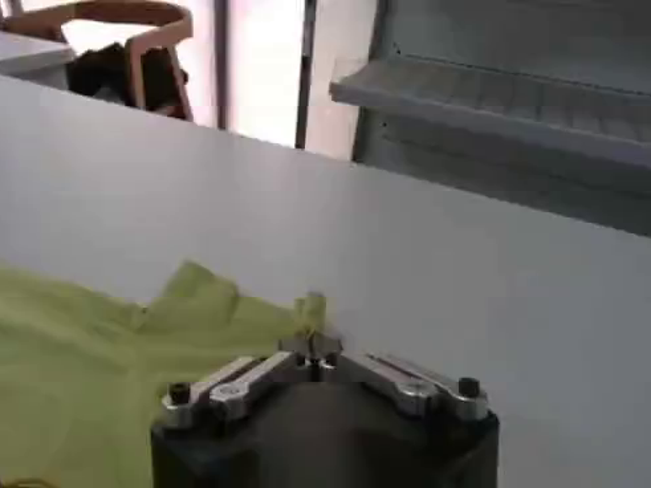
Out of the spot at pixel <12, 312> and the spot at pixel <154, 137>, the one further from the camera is the spot at pixel <154, 137>.
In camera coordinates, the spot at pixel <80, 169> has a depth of 37.2 centimetres.
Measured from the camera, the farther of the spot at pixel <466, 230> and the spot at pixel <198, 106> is the spot at pixel <198, 106>.
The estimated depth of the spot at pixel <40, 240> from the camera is 28.0 centimetres.
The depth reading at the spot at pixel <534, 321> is 26.6 centimetres.
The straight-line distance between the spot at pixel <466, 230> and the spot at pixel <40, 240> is 30.6 centimetres.
